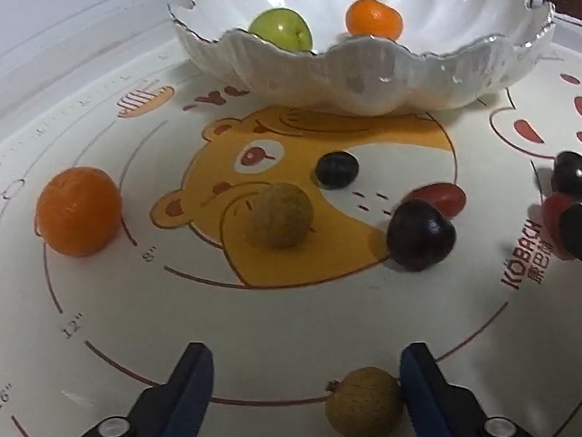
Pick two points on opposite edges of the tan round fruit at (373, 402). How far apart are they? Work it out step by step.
Real size: about 2.3 cm
Opposite edges: (325, 411), (401, 397)
Size in pixels = sqrt((401 - 325)^2 + (411 - 397)^2) = 77 px
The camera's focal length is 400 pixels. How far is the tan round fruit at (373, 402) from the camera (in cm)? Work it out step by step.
Distance = focal length * real size / size in pixels = 400 * 2.3 / 77 = 11.9 cm
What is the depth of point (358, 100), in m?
0.194
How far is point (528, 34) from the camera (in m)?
0.229
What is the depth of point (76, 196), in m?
0.164
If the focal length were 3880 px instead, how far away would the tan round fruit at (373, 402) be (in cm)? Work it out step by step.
Distance = focal length * real size / size in pixels = 3880 * 2.3 / 77 = 115.9 cm
